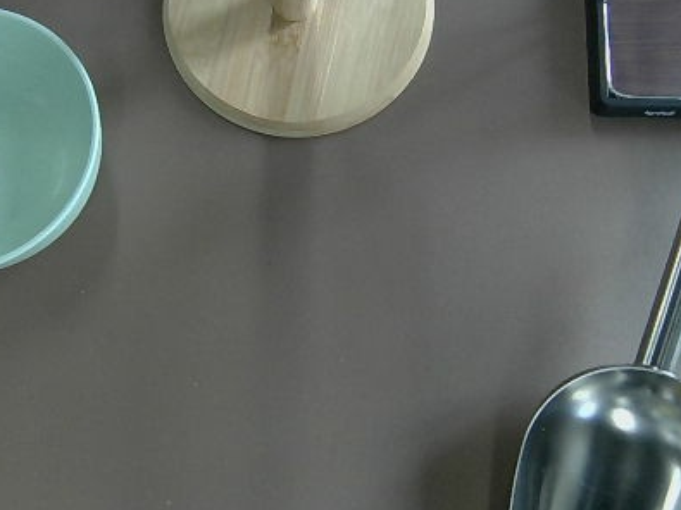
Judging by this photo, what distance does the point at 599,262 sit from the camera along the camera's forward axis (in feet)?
1.378

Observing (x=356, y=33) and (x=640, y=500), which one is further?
(x=356, y=33)

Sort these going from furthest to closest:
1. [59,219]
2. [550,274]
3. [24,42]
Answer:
[550,274], [24,42], [59,219]

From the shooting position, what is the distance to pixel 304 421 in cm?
40.2

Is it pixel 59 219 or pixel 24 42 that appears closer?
pixel 59 219

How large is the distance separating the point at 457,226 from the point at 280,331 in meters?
0.108

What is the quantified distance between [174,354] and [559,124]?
0.782ft

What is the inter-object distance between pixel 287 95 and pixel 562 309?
18.2 centimetres

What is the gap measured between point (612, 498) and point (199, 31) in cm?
31.4

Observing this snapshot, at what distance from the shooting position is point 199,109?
433 mm

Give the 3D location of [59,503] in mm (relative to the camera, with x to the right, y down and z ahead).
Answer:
(-139, 123, 392)

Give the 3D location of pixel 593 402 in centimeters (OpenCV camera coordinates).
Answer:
(11.8, 6.9, 37.7)

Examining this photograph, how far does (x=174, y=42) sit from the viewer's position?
0.428 meters

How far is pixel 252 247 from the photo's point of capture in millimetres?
419

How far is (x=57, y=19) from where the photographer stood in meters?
0.442

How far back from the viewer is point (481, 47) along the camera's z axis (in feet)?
1.454

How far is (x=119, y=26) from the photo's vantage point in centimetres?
44.2
